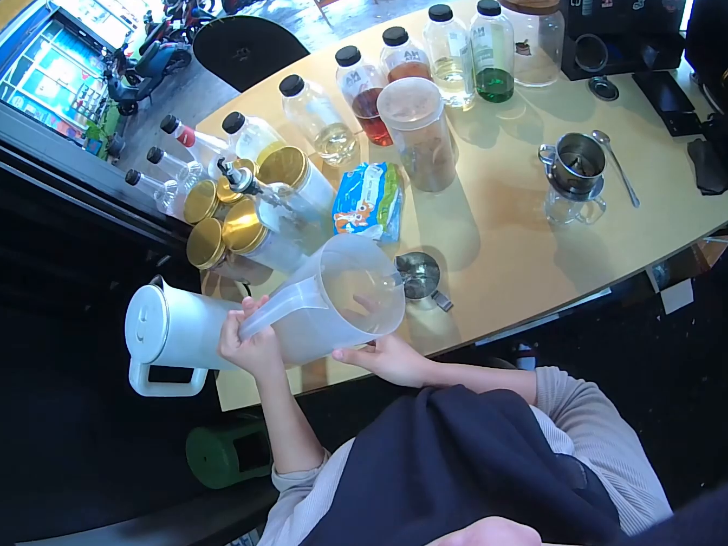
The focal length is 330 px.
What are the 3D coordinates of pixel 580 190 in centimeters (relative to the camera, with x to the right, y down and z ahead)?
(31.0, -12.3, 39.4)

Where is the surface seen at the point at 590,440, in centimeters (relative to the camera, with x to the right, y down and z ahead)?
(22.7, 16.4, 24.3)

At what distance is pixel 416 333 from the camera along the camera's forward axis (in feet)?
1.76

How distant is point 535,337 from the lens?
1.29 metres

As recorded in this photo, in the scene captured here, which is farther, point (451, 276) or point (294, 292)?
point (451, 276)

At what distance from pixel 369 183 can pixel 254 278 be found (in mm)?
306

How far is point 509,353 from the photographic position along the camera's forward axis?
4.384ft

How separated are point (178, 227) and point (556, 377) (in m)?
0.76

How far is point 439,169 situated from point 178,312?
0.48 m

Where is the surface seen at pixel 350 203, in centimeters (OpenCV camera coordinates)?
(-2.3, -12.1, 57.3)

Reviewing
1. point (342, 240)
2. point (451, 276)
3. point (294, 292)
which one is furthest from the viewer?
point (451, 276)

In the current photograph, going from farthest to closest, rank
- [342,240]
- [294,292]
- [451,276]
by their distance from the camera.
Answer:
[451,276], [342,240], [294,292]

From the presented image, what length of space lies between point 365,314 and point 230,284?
392 millimetres

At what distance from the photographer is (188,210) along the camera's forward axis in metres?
0.57

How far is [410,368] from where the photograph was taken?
38.9 cm

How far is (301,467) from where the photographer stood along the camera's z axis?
0.41 m

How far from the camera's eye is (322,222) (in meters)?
0.59

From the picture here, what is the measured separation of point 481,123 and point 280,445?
0.67 metres

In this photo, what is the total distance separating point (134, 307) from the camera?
0.46 metres

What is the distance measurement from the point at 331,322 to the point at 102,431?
5.054 feet

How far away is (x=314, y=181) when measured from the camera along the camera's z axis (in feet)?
1.73

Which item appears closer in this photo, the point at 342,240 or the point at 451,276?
the point at 342,240
